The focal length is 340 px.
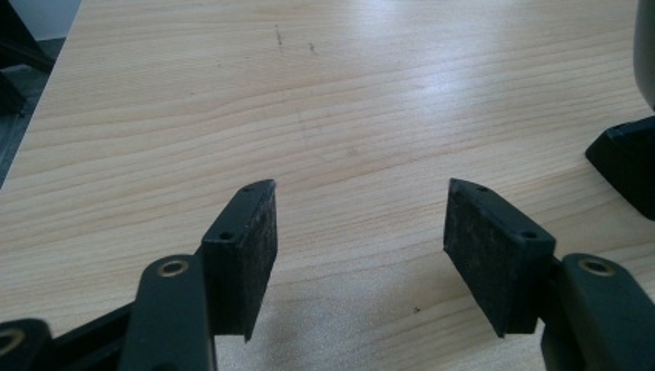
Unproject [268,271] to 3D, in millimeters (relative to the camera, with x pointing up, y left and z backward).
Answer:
(-24, 17, -93)

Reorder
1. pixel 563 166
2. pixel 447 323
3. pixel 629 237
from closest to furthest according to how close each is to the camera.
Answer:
pixel 447 323 < pixel 629 237 < pixel 563 166

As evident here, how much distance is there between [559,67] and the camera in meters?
0.220

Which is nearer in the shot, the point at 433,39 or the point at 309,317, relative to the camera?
the point at 309,317

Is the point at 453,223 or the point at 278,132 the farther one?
the point at 278,132

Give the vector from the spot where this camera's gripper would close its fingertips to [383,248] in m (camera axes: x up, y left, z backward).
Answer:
(-0.019, -0.014, -0.027)

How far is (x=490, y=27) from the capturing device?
25.2 centimetres

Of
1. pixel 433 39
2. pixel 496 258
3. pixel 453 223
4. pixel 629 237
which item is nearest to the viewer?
pixel 496 258

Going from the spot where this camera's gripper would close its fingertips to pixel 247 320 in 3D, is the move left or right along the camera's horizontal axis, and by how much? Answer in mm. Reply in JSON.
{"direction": "left", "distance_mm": 28}

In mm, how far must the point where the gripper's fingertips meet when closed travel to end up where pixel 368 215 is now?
38

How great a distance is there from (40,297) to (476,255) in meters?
0.157

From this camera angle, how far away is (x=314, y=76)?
21.4 centimetres

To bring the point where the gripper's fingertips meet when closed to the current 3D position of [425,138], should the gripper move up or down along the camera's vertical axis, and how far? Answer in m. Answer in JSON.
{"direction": "up", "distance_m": 0.032}

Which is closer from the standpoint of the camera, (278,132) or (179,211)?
(179,211)

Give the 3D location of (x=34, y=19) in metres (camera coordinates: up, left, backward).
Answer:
(0.586, 1.039, -1.181)

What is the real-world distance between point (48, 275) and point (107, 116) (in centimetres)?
9.7

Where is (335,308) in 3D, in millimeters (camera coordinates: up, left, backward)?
(-46, -3, -125)

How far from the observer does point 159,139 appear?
0.591 feet

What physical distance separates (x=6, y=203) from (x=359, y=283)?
16.6 centimetres

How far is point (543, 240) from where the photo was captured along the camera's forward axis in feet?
0.224

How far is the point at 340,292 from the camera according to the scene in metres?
0.129

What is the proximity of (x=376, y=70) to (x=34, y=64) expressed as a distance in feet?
4.340

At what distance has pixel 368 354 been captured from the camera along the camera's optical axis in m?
0.116

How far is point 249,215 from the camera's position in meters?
0.080

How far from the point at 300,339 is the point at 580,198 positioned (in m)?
0.140

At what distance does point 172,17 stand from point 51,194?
172 millimetres

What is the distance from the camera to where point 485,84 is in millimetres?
209
